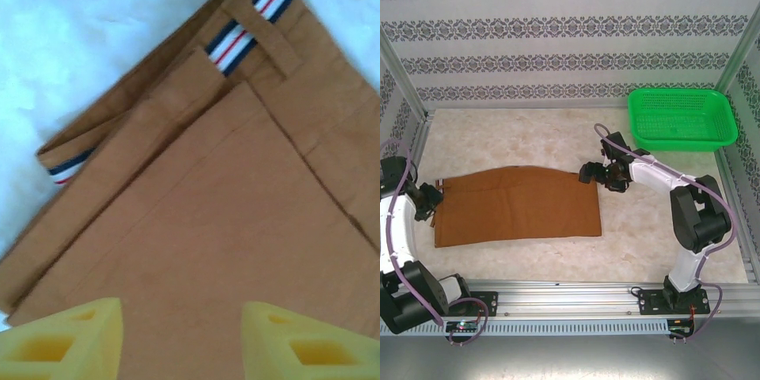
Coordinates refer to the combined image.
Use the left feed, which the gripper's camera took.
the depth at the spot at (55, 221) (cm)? 18.1 cm
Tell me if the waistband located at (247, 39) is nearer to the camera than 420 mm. Yep
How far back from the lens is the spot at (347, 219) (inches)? 10.1 in
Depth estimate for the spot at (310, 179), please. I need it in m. 0.237 m
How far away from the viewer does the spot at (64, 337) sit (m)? 0.070 m
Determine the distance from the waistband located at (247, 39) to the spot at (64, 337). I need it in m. 0.173 m
